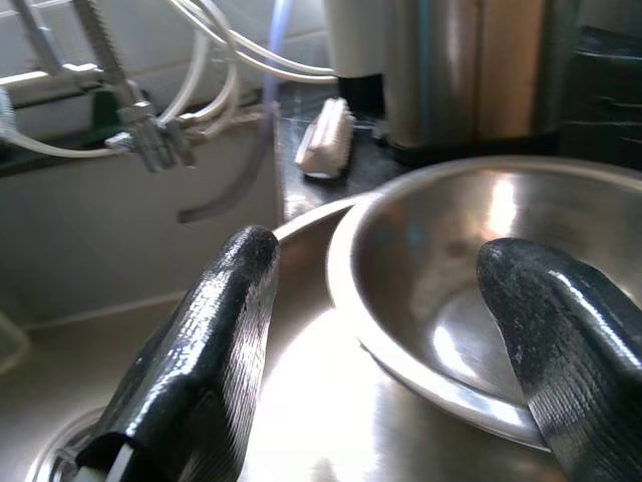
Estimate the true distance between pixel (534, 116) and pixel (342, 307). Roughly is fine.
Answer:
20 cm.
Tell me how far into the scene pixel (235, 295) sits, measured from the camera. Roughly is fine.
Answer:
7 cm.
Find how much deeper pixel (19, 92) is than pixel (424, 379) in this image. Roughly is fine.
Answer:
31 cm.
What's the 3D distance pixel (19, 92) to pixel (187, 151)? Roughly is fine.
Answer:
22 cm.
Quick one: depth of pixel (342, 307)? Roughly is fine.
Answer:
12 cm.
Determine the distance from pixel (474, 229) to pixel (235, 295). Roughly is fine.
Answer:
12 cm.
